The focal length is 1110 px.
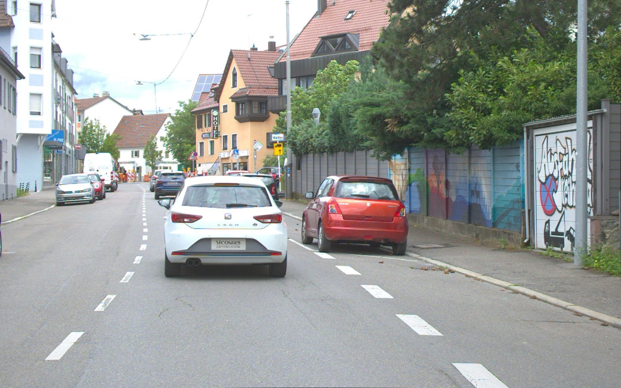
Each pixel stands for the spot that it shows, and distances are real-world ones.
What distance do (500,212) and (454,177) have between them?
140 inches

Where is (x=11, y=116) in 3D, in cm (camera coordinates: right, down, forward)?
(-1453, -358, 5417)

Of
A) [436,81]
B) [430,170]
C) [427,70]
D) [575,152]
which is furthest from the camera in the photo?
[430,170]

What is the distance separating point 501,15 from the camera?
80.9 ft

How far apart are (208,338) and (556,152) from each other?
38.1 feet

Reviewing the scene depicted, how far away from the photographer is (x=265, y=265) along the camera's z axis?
14.8 meters

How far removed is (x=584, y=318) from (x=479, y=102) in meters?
10.0

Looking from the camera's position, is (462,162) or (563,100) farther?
(462,162)

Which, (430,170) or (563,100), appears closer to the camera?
(563,100)

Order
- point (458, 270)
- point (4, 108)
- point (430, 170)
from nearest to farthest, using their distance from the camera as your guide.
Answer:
point (458, 270), point (430, 170), point (4, 108)

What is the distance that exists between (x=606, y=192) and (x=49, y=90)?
6052 centimetres

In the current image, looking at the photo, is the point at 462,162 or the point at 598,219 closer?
the point at 598,219

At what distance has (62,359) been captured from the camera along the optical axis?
9.00 meters

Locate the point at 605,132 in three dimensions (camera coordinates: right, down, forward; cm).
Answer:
(483, -93, 1803)

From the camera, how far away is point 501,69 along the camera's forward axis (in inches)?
886

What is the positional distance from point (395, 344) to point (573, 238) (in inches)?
401

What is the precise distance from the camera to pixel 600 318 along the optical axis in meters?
12.4

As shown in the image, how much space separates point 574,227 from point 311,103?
38063 millimetres

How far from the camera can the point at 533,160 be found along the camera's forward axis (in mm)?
21157

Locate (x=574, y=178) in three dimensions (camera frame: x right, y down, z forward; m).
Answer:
(4.65, -0.20, 19.38)

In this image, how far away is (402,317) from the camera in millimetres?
11971

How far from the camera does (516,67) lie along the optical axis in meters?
21.2

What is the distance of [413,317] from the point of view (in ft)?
39.3
